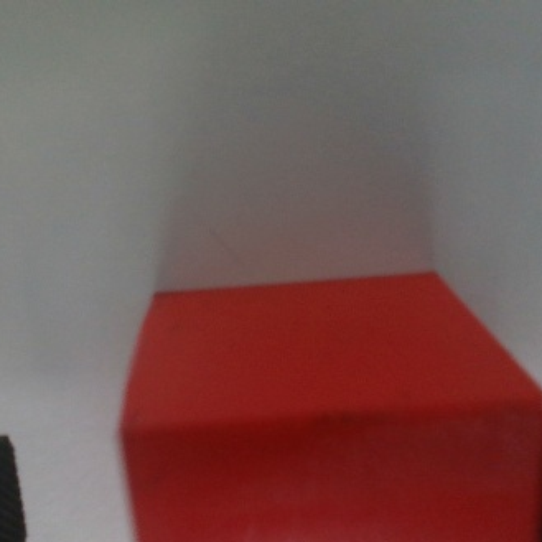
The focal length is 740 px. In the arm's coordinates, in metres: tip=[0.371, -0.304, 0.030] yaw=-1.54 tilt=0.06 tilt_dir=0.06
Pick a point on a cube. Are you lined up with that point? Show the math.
Cube: pixel (328, 429)
Where the gripper would land: (268, 479)
Error right in the picture ≈ 0.008 m
Error up in the picture ≈ 0.022 m
Picture right, in the arm's axes = (cos(yaw), sin(yaw)) = (cos(-1.54), sin(-1.54)) = (0.031, -1.000)
Picture up, in the arm's axes = (-sin(yaw), cos(yaw)) = (1.000, 0.031)
Move = error right * picture right + error up * picture up = 0.008 * (0.031, -1.000) + 0.022 * (1.000, 0.031) = (0.022, -0.007) m
Goal = tip + move = (0.371, -0.304) + (0.022, -0.007) = (0.393, -0.311) m
Distance to move = sqrt(0.022^2 + (-0.007)^2) = 0.023 m
Lined up (within 0.02 m)? 0.023 >= 0.02, so no
